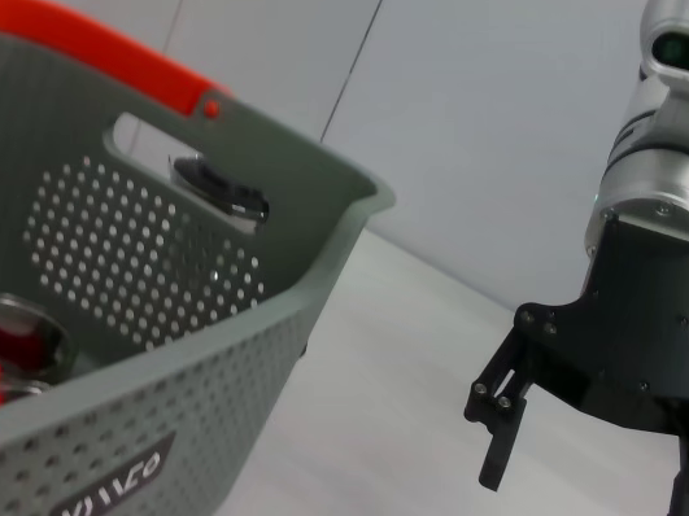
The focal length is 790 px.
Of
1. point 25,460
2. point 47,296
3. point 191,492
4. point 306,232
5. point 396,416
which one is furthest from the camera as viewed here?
point 396,416

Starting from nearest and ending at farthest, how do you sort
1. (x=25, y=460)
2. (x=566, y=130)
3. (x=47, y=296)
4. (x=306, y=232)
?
(x=25, y=460)
(x=306, y=232)
(x=47, y=296)
(x=566, y=130)

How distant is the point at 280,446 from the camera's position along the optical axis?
48.6 cm

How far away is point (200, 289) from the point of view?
1.444 feet

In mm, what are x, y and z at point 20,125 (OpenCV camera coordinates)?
(-183, -75, 448)

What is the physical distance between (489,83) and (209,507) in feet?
2.085

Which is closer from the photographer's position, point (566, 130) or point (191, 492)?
point (191, 492)

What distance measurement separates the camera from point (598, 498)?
59.6cm

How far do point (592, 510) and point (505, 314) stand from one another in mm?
334

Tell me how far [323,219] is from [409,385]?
0.270m

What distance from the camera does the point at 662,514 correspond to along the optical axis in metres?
0.617

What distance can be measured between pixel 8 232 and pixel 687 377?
37.4 cm

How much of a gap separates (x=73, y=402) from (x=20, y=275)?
1.011ft

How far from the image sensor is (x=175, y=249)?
44.7 centimetres

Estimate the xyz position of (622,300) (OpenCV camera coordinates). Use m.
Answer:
(0.135, 0.021, 0.388)

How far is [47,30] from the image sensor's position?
0.436m

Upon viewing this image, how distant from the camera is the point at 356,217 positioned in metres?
0.323

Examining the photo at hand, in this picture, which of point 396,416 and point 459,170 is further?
point 459,170

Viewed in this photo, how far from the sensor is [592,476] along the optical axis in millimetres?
625

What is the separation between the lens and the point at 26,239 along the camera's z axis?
0.469m

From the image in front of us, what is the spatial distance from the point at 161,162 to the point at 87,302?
0.808 feet

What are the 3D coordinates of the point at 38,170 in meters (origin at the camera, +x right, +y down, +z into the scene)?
(-0.176, -0.051, 0.459)

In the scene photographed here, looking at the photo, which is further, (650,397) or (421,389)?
(421,389)
